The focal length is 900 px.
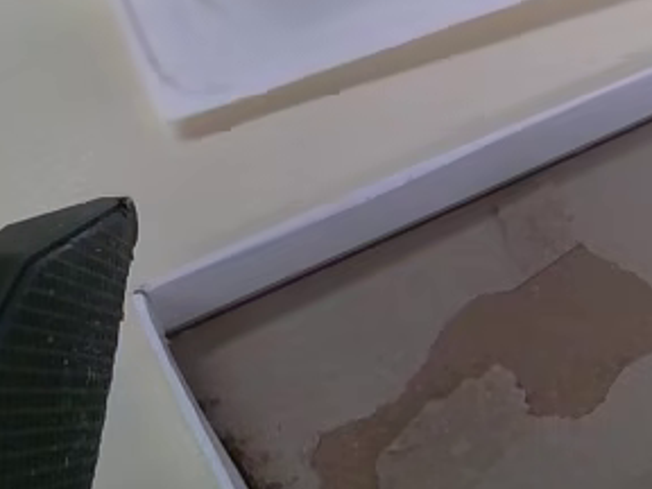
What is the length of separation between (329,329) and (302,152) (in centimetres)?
5.0

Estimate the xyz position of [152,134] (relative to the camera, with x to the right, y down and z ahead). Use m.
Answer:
(-0.044, -0.028, 0.228)

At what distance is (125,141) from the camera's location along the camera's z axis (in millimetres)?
226

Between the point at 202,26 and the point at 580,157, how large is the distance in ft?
0.352

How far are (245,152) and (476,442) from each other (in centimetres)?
9.1

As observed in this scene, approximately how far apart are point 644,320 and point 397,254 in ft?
0.193

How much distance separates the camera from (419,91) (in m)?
0.240

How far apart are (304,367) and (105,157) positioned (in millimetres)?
75

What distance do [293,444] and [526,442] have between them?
0.049 meters

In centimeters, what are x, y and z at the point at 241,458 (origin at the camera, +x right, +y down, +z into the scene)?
(-1.7, 4.3, 18.4)

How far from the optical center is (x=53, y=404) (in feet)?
0.256

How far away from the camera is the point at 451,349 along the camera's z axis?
200mm

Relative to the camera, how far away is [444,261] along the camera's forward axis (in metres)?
0.211

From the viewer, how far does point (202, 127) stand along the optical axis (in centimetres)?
22.9

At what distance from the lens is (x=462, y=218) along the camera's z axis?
0.714 feet

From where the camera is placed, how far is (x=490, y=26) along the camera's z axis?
25.4 cm

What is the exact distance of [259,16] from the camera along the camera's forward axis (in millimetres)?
246

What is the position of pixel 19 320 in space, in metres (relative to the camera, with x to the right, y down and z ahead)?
(-0.024, 0.006, 0.072)
